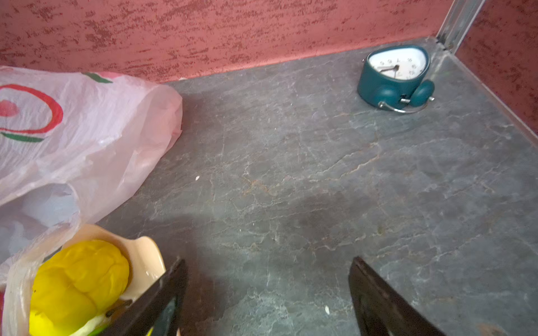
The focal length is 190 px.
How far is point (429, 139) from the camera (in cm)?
26.2
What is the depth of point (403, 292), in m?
0.18
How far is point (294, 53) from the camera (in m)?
0.45
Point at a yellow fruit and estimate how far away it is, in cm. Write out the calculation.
Position in the image: (81, 279)
Edges: (52, 257), (92, 317)
Size in pixels = sqrt((92 - 52)^2 + (317 - 257)^2) = 72 px
Actual size: about 6.2 cm
Depth = focal length * actual size / size in pixels = 190 * 6.2 / 72 = 16.4 cm
